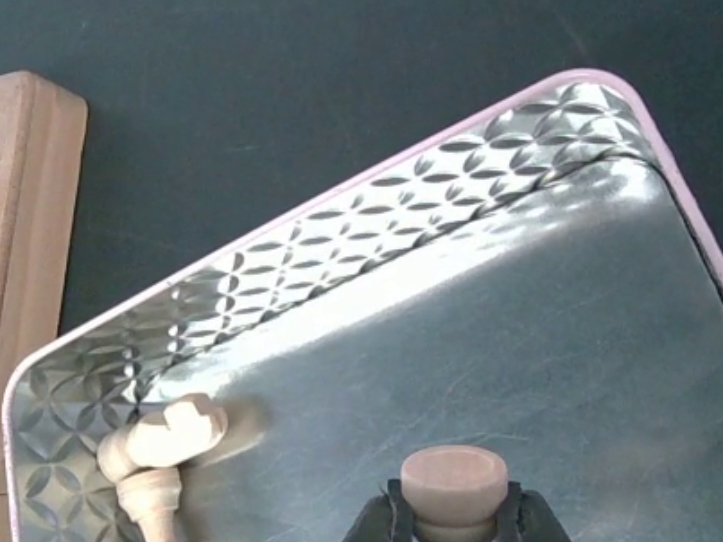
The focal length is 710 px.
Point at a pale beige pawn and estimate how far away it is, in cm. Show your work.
Pixel: (191, 426)
Edge pixels: (99, 466), (224, 411)
Size in pixels = √((224 - 99)² + (466 - 411)²) = 137 px
Real size ≈ 3.8 cm
Depth = focal length · real size / size in pixels = 710 · 3.8 / 137 = 19.7 cm
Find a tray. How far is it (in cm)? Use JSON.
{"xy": [517, 288], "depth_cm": 17.5}
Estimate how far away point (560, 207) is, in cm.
17.3
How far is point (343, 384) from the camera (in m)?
0.189
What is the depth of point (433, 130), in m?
0.196
